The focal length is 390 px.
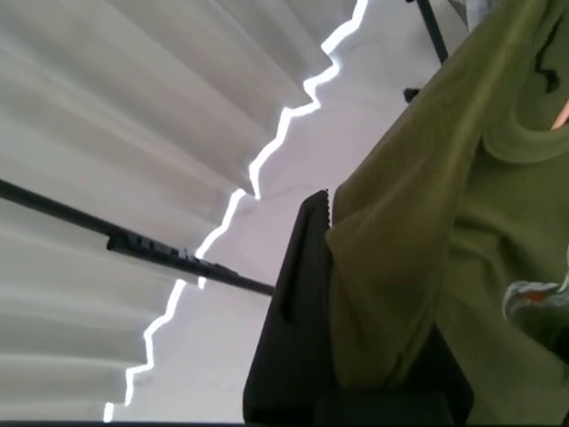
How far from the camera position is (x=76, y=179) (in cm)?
117.6

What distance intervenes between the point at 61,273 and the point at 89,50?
2.256 feet

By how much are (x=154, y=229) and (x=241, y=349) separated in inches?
20.82

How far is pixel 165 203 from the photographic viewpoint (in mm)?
1397

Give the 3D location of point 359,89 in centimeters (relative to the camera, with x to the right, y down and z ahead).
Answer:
(27.9, -45.8, 140.8)

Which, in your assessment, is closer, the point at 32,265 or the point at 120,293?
the point at 32,265

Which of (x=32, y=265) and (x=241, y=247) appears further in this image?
(x=241, y=247)

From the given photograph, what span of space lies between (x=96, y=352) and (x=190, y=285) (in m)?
0.41

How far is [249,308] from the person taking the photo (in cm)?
135.2

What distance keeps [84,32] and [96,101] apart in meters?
0.18

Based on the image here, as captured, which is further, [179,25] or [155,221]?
[155,221]

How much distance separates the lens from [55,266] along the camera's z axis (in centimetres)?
122.2

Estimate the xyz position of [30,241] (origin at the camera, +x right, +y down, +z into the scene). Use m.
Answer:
(-0.744, 0.082, 1.143)

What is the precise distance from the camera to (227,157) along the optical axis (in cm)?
147.0

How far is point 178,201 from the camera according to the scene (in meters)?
1.43

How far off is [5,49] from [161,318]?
1052mm

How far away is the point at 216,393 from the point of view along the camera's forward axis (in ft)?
4.29

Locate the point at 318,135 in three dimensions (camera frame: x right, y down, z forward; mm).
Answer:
(129, -293, 1449)

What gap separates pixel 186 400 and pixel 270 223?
0.70 m

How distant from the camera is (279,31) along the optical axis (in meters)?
1.37

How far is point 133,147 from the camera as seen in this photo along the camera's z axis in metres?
1.24
